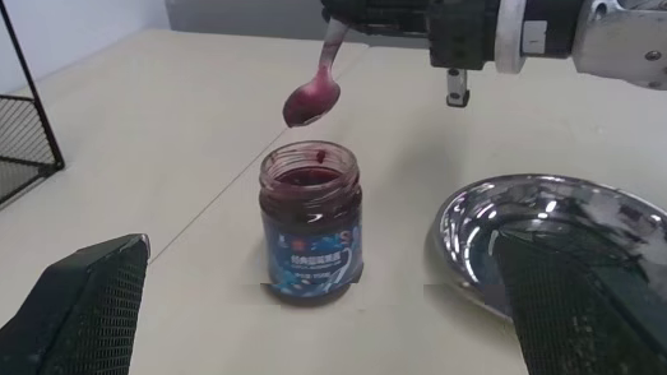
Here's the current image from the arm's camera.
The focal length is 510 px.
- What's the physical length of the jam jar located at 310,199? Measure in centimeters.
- It measures roughly 8.9 cm.
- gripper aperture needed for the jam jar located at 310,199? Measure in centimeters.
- It's about 5.0 cm across.
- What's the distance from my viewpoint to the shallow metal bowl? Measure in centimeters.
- Close to 30.5 cm.
